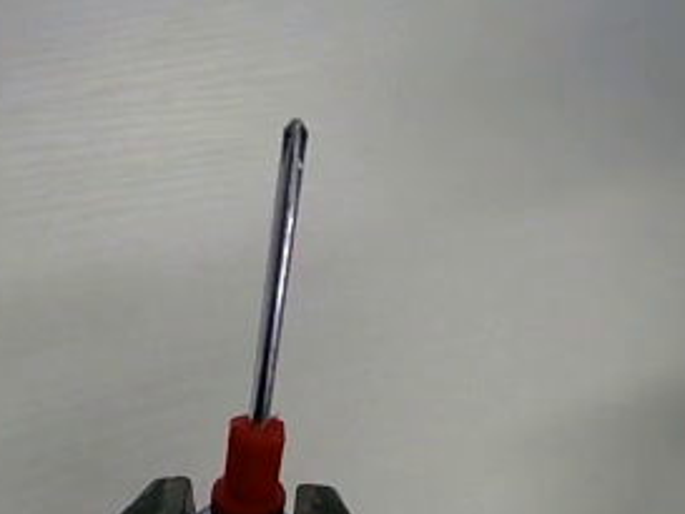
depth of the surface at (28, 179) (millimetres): 272
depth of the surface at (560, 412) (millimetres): 412
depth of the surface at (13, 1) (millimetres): 269
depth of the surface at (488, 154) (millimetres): 378
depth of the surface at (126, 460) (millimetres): 293
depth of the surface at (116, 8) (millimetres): 287
